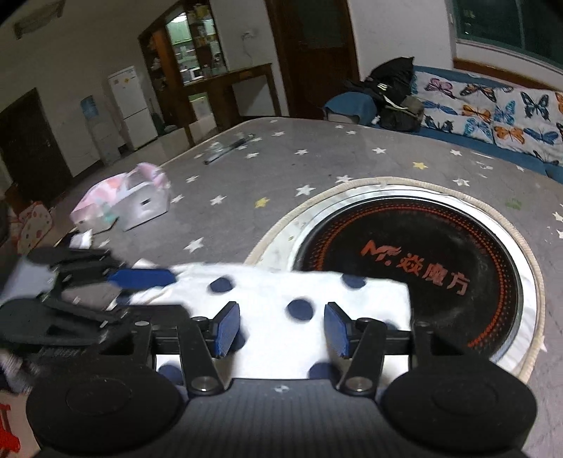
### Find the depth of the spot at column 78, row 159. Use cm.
Approximately 330.6 cm

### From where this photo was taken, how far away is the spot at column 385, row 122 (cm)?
Approximately 132.5 cm

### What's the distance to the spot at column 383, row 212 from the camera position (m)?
Approximately 0.298 m

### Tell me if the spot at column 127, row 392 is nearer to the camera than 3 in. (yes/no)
Yes

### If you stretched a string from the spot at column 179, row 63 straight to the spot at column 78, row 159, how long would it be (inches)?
Approximately 95.0 in

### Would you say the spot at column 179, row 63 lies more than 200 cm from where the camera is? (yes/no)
Yes

